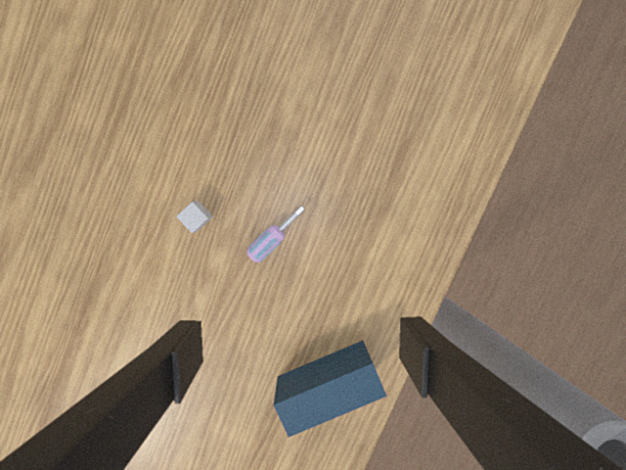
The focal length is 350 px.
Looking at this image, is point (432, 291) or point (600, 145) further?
point (600, 145)

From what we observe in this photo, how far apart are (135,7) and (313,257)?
342 millimetres

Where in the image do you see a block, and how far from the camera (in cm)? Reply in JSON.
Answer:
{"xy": [195, 216], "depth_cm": 38.7}

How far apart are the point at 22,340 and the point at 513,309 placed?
146.4 centimetres

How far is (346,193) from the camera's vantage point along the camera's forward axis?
1.357 ft

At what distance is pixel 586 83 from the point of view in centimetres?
126.4

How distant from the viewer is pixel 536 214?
1310 mm

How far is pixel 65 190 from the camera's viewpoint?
0.404m

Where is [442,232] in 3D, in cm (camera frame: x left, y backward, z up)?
(-15.7, -42.2, 0.3)

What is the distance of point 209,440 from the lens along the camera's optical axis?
442mm

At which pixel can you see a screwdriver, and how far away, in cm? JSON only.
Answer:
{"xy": [271, 238], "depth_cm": 39.5}

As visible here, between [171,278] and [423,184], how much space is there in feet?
1.051

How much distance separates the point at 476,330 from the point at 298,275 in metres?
0.511

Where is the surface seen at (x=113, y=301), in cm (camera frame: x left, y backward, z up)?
(23.9, -41.9, -7.9)

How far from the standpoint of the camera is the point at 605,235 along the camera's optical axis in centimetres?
132.7

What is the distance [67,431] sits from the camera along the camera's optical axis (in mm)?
63

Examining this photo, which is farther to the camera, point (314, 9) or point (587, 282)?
point (587, 282)

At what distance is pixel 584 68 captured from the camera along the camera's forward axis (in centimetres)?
125.7

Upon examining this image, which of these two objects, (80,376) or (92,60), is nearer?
(92,60)
